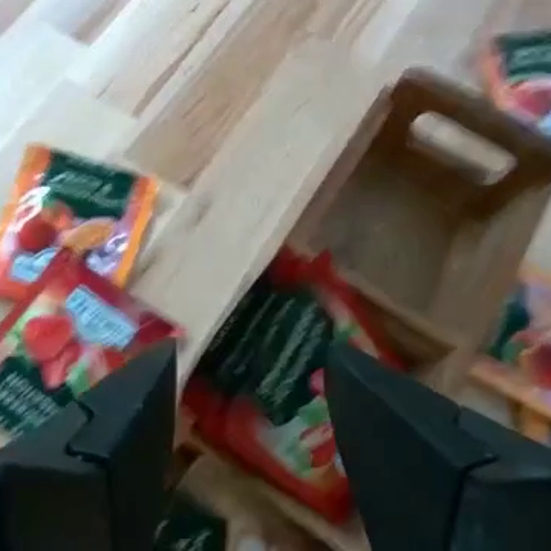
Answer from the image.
Any idea how wide the wooden box at 424,221 is, in cm? Round it. Say it as you would aloud. eight centimetres
What is the depth value of the wooden box at 424,221, in cm? Round it. Say it as you would aloud. twenty-two centimetres
